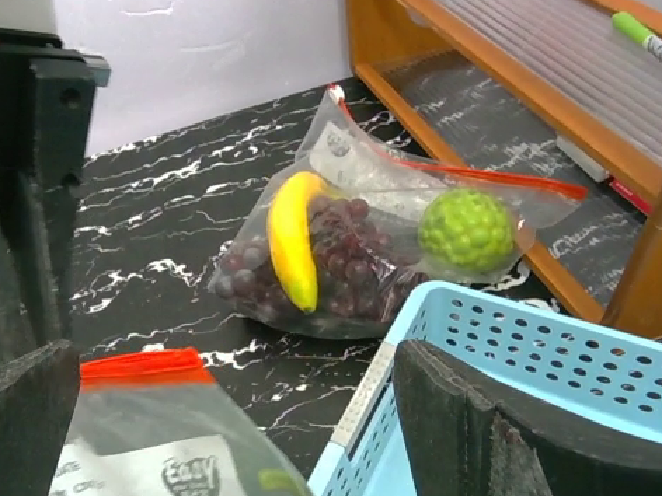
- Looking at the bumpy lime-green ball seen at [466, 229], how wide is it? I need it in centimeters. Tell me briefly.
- 7.4 centimeters, roughly.
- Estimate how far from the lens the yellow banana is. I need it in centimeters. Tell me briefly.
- It's 46.6 centimeters away.
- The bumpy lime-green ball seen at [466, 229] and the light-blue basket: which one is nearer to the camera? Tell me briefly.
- Going with the light-blue basket.
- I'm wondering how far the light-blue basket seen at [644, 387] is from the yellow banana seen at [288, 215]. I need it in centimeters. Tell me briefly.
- My estimate is 28.3 centimeters.
